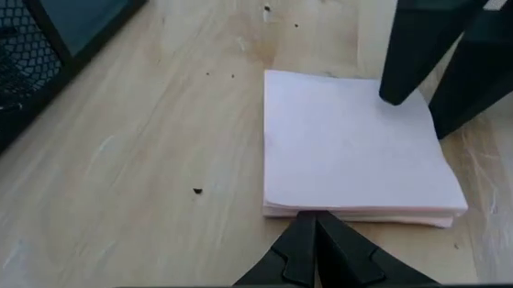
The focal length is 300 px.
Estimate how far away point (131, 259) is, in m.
0.095
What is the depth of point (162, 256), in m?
0.096
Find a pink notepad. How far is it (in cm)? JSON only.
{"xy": [356, 163], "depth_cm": 12.0}
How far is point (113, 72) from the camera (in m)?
0.139
